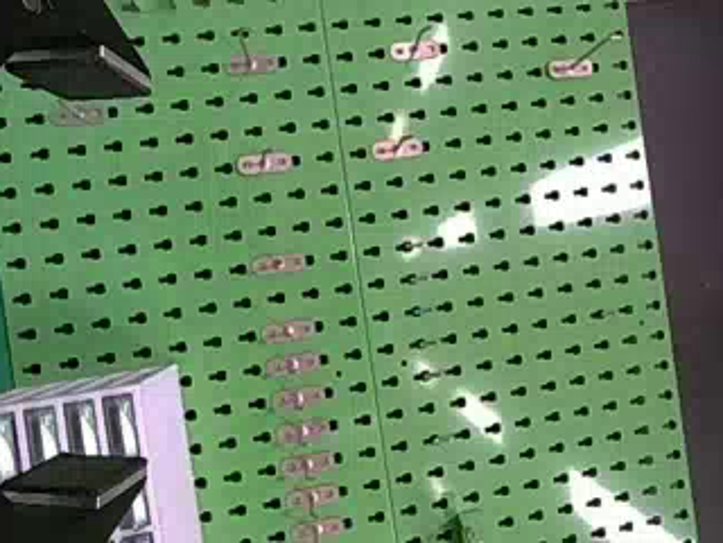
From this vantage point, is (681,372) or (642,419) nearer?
(642,419)

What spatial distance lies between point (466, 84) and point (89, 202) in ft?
1.91

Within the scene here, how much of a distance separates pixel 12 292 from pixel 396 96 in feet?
2.02

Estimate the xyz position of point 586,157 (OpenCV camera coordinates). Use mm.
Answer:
(361, -183, 764)

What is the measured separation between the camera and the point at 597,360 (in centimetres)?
76.0

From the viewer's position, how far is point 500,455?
30.14 inches

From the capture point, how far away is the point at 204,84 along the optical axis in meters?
0.72

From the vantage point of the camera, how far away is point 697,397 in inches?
33.62

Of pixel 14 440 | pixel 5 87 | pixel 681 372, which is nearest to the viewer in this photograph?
pixel 14 440

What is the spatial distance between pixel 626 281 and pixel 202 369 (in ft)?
2.23

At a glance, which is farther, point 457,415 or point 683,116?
point 683,116

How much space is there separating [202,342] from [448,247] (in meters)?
0.39

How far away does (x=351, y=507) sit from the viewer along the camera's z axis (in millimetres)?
723

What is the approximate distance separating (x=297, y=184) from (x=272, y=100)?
129 mm

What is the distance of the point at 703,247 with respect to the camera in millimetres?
856

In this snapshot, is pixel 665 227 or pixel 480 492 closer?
pixel 480 492

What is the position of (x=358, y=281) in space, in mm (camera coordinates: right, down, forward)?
(-4, 15, 731)

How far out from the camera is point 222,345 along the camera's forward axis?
0.71 m

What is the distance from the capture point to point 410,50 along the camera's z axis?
0.74 meters

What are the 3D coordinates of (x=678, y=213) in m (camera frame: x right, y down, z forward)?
(0.576, -0.105, 0.854)

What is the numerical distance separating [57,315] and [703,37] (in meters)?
1.18

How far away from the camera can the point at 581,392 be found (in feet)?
2.48

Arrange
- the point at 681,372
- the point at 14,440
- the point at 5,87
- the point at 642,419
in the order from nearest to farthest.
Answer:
1. the point at 14,440
2. the point at 5,87
3. the point at 642,419
4. the point at 681,372
